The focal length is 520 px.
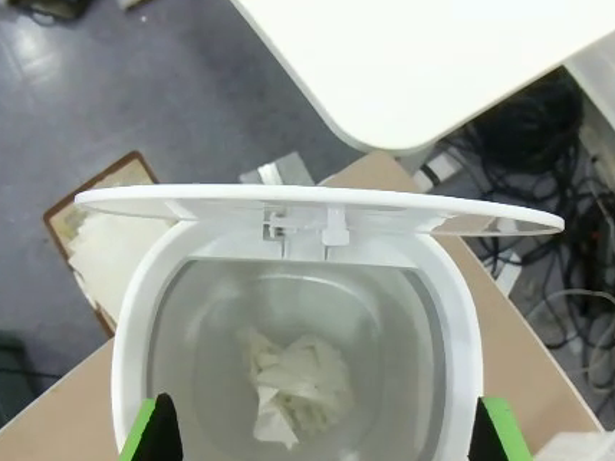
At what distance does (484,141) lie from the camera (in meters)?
1.27

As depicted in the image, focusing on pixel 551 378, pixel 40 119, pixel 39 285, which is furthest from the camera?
pixel 40 119

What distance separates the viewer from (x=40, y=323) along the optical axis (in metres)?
1.14

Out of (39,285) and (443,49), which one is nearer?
(443,49)

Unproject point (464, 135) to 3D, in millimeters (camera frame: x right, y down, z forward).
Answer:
(405, -250, 1302)

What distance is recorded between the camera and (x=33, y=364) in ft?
3.66

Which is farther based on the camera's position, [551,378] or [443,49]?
[443,49]

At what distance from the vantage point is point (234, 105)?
4.319 ft

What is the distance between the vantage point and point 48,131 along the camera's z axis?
4.150 feet

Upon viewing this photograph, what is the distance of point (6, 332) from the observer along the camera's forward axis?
44.36 inches

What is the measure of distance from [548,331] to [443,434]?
116.7cm

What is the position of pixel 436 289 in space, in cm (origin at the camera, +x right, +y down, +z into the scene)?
(4.9, 2.2, 19.3)

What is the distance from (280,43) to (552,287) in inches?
43.60

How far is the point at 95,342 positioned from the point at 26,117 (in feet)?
2.12

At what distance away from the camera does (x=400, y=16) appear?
0.38m

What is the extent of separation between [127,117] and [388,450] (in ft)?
4.15

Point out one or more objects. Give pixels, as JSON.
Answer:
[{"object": "lid", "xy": [316, 208]}]

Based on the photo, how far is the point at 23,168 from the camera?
123.4cm
